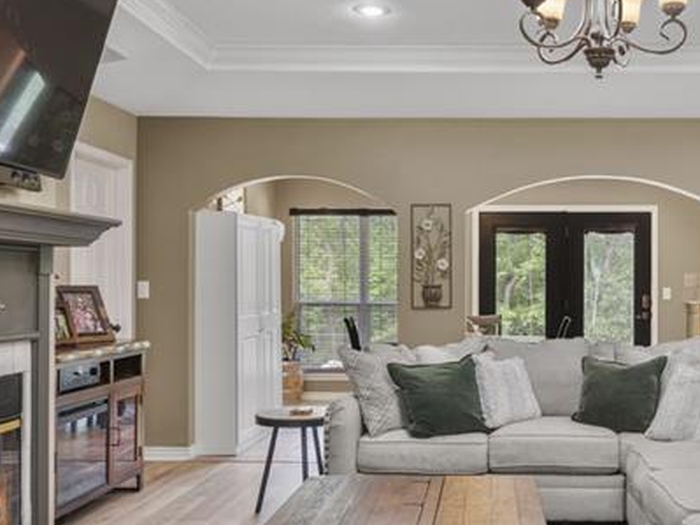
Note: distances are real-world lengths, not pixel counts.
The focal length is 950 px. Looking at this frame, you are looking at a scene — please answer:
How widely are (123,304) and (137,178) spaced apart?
88 cm

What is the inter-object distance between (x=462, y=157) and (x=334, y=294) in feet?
11.6

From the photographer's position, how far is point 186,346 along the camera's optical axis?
6.81 meters

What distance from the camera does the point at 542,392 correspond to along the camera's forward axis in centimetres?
505

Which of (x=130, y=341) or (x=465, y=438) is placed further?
(x=130, y=341)

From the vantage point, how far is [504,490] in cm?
351

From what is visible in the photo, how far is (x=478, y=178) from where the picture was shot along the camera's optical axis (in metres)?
6.62

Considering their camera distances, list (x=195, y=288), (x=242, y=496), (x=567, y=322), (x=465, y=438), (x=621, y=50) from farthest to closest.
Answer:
(x=567, y=322) → (x=195, y=288) → (x=242, y=496) → (x=465, y=438) → (x=621, y=50)

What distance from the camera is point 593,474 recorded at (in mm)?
4368

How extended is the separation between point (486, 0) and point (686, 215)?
18.1ft

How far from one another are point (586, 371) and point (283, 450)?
2838mm

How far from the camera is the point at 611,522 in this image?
4.37m

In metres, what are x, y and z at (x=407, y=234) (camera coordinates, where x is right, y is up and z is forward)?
(0.43, 0.20, 6.71)

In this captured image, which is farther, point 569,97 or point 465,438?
point 569,97

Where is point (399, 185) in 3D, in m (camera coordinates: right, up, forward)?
(0.37, 0.54, 6.70)

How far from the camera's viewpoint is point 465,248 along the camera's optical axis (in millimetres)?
6558

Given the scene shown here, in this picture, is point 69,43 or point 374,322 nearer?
point 69,43

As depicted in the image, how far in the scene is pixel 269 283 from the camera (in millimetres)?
7660

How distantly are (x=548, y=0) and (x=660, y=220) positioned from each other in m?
6.64

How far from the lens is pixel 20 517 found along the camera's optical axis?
3.82 meters

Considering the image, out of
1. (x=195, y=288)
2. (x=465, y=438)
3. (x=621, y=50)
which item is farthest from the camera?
(x=195, y=288)

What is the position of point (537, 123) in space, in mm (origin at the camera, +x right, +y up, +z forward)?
(1320, 968, 6511)

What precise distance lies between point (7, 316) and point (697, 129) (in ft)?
15.2
